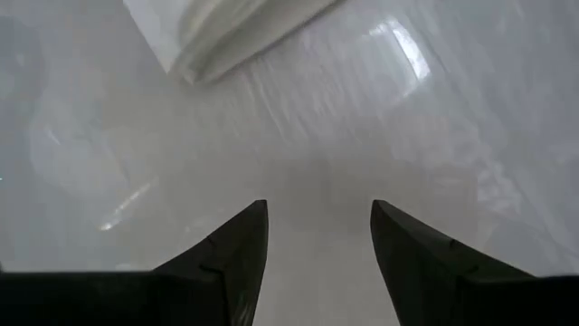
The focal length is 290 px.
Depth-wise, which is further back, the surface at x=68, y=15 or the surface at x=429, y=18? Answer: surface at x=68, y=15
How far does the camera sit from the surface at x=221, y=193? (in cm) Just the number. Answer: 15.6
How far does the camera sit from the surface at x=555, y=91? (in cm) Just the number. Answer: 12.2
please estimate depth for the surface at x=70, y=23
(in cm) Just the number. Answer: 16.8
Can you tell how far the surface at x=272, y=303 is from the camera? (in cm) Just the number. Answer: 15.5
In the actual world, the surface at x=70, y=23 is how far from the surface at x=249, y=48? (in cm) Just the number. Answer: 11.1
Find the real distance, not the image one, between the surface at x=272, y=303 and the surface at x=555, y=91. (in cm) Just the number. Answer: 16.3
